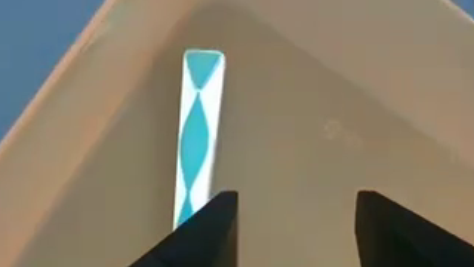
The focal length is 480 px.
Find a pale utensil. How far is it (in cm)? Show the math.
Pixel: (200, 137)
Edges: (178, 137), (215, 140)
Span in the image = sqrt((215 - 178)^2 + (140 - 137)^2) = 37 px
Real span ≈ 1.3 cm
Depth = focal length * real span / span in the image = 480 * 1.3 / 37 = 16.9 cm
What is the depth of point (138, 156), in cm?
17.3
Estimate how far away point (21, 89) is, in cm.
16.9
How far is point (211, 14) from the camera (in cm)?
18.8
